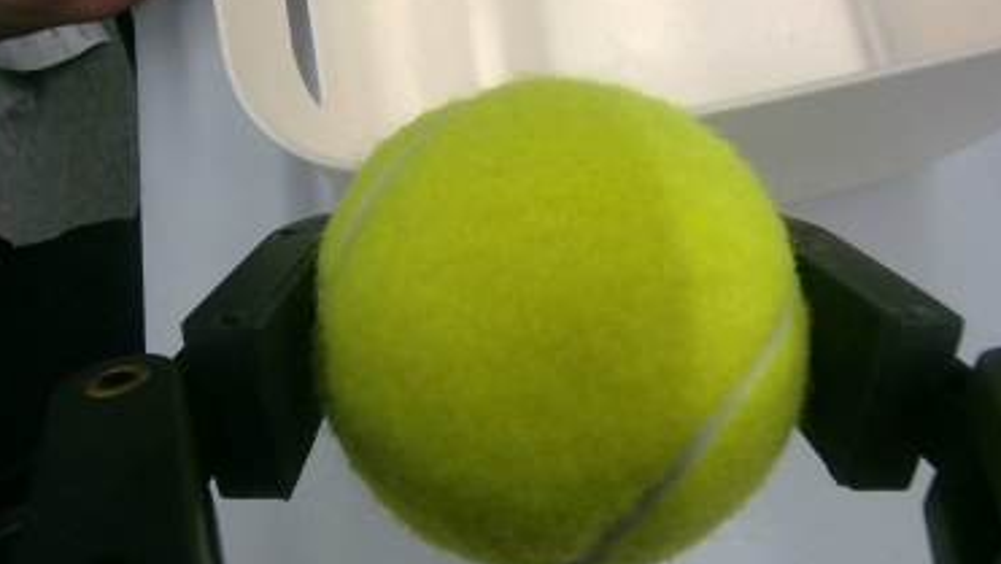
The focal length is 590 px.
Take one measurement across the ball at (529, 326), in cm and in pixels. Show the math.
Actual span: about 6.5 cm
Edge pixels: (317, 326), (808, 326)
Apparent span = 808 - 317 = 491 px
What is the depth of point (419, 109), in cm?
27.1
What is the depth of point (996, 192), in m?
0.252
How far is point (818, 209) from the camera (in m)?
0.257
